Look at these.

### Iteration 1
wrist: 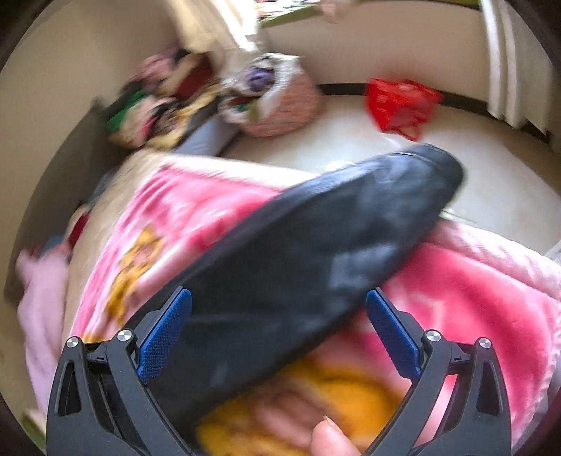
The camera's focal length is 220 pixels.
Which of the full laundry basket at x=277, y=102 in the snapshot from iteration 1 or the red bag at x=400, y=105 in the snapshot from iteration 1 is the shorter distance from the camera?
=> the red bag

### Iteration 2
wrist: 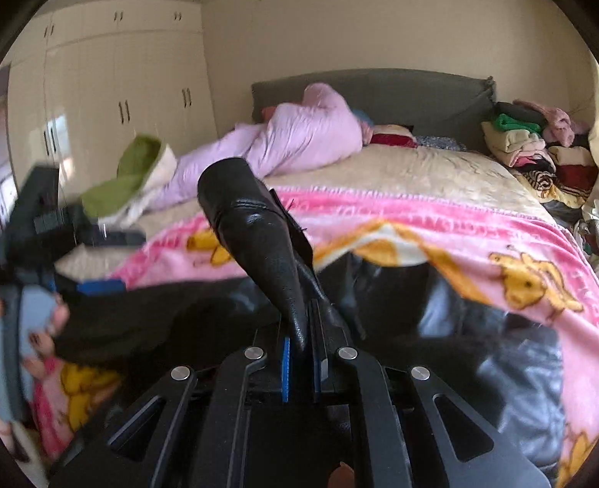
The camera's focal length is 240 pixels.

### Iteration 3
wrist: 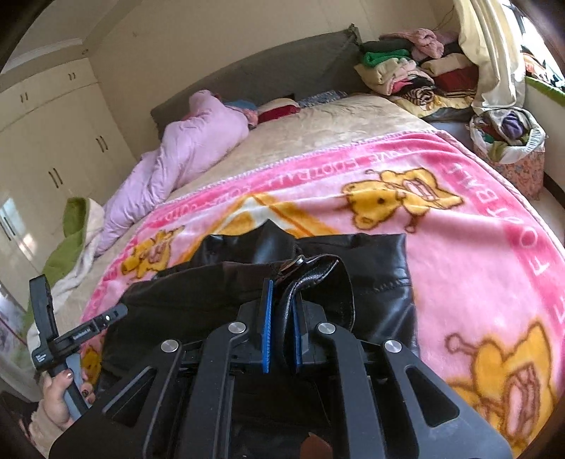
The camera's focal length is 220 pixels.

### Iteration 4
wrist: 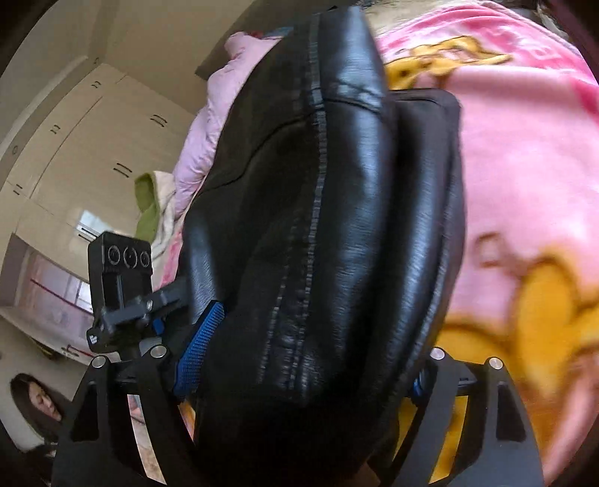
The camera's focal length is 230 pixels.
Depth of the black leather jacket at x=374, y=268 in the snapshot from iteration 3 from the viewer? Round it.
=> ~20 cm

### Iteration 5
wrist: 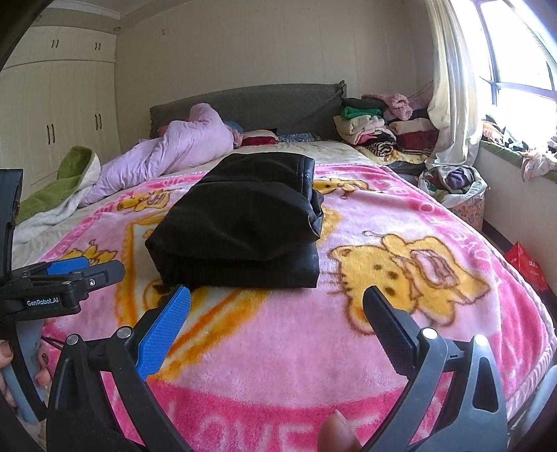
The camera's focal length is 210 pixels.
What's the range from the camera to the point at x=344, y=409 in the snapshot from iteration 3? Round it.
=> ~4 cm
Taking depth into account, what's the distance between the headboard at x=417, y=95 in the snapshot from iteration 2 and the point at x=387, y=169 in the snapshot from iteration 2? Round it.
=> ~109 cm
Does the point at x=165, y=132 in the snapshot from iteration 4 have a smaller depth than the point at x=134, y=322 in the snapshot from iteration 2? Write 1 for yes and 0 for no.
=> 0
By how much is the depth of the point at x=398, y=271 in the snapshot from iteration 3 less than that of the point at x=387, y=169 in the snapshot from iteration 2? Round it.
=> 69 cm
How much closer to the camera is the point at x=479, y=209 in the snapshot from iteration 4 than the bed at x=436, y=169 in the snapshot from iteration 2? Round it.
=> 75 cm
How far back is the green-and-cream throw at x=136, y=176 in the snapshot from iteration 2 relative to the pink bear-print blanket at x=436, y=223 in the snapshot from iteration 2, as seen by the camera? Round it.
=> ~24 cm
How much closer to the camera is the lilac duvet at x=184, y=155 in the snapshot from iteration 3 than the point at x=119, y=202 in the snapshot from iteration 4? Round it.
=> 99 cm
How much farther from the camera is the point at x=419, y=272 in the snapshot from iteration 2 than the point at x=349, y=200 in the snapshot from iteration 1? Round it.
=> 11 cm
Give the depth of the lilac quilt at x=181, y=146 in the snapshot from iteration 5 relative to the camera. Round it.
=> ~98 cm
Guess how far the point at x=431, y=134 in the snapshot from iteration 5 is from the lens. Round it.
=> ~133 cm
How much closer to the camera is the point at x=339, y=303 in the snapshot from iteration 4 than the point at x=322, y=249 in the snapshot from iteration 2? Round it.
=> 33 cm
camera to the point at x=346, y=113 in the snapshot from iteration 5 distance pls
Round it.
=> ~152 cm
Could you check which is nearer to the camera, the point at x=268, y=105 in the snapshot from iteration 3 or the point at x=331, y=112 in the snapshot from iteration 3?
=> the point at x=331, y=112 in the snapshot from iteration 3
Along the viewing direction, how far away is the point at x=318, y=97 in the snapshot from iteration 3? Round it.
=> ~145 cm
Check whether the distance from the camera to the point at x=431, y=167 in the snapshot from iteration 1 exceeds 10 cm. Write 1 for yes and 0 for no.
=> 1
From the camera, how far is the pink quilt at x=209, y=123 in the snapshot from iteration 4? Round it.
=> ~85 cm
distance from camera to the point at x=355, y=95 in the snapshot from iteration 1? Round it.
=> ~113 cm
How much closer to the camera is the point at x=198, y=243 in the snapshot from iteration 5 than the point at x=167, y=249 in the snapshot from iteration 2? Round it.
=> 23 cm
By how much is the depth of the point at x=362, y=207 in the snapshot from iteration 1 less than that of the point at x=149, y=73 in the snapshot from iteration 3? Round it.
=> 143 cm
